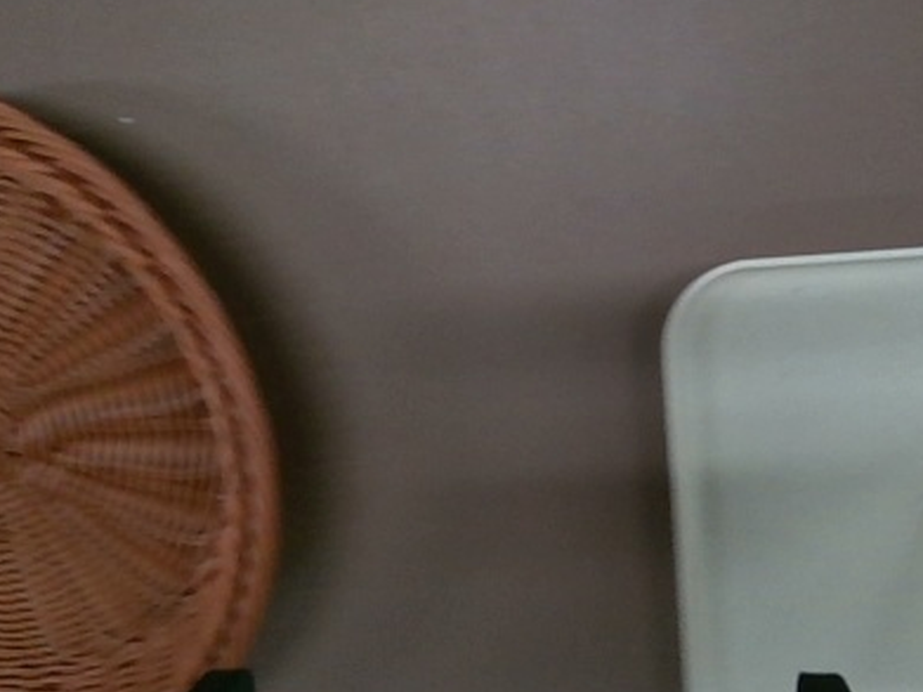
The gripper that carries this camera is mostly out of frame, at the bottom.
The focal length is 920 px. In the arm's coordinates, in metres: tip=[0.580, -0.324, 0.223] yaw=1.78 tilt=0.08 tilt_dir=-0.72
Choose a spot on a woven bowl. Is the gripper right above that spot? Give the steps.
Woven bowl: pixel (62, 518)
Spot straight below the gripper: (601, 403)
Offset right in the image: about -0.229 m
Offset up in the image: about -0.047 m
Image right, in the arm's axes = (cos(yaw), sin(yaw)) = (cos(1.78), sin(1.78)) = (-0.208, 0.978)
Image up, in the arm's axes = (-sin(yaw), cos(yaw)) = (-0.978, -0.208)
Move = offset right * image right + offset up * image up = -0.229 * (-0.208, 0.978) + (-0.047) * (-0.978, -0.208) = (0.094, -0.214) m
New position = tip + move = (0.580, -0.324) + (0.094, -0.214) = (0.674, -0.538) m
Distance to move = sqrt(0.094^2 + (-0.214)^2) = 0.234 m
Lined up (within 0.02 m)? 0.234 >= 0.02, so no
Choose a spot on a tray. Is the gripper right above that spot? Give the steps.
Tray: pixel (839, 388)
Spot straight below the gripper: (601, 403)
Offset right in the image: about 0.096 m
Offset up in the image: about 0.006 m
Image right, in the arm's axes = (cos(yaw), sin(yaw)) = (cos(1.78), sin(1.78)) = (-0.208, 0.978)
Image up, in the arm's axes = (-sin(yaw), cos(yaw)) = (-0.978, -0.208)
Move = offset right * image right + offset up * image up = 0.096 * (-0.208, 0.978) + 0.006 * (-0.978, -0.208) = (-0.026, 0.093) m
New position = tip + move = (0.580, -0.324) + (-0.026, 0.093) = (0.554, -0.231) m
Distance to move = sqrt((-0.026)^2 + 0.093^2) = 0.097 m
Lined up (within 0.02 m)? 0.097 >= 0.02, so no
